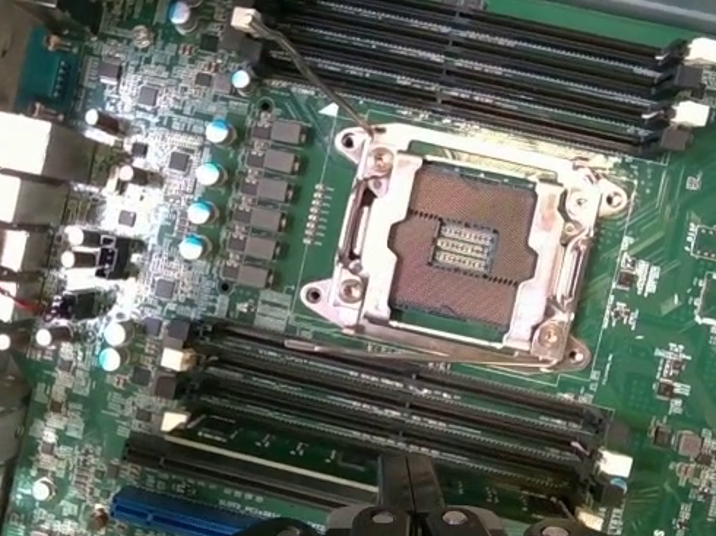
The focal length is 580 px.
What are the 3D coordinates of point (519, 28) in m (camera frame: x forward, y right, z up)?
(0.196, 0.056, 0.083)

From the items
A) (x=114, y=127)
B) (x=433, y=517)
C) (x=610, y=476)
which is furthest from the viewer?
(x=114, y=127)

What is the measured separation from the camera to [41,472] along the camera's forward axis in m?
0.216

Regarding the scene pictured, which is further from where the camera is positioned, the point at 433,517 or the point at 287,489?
the point at 287,489

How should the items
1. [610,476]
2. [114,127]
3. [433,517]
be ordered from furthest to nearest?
[114,127]
[610,476]
[433,517]

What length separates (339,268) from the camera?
0.657ft

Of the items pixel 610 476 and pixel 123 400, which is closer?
pixel 610 476

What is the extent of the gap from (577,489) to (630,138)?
0.393ft

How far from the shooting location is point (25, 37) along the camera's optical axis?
195mm

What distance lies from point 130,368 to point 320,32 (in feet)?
0.459

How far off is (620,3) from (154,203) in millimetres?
177

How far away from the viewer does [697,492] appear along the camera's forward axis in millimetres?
199

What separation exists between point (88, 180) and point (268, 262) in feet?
0.241

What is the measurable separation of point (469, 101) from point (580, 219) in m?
0.056

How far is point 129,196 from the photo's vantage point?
8.28 inches

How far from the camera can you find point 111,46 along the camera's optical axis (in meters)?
0.209

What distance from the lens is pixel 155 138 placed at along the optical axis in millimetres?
209

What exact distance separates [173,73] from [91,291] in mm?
85

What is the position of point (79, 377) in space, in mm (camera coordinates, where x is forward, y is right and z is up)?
(214, -103, -41)

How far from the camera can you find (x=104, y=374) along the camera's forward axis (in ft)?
0.699

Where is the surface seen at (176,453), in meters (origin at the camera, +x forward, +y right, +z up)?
(0.202, -0.063, -0.065)

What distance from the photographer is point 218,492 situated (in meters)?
0.211

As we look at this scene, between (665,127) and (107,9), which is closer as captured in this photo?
(665,127)
